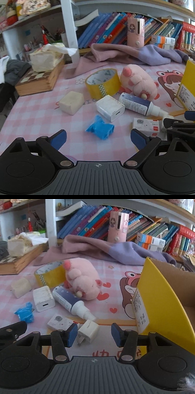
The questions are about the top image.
### Is it the white charger block at pixel (111, 108) or the crumpled blue wrapper at pixel (100, 129) that's farther from the camera?
The white charger block

### The yellow tape roll at pixel (103, 83) vs pixel (92, 48): is the first one nearer the camera? Write 1 for yes and 0 for no.
1

### What distance separates the worktop at pixel (35, 120) from the camera?
About 25.7 centimetres

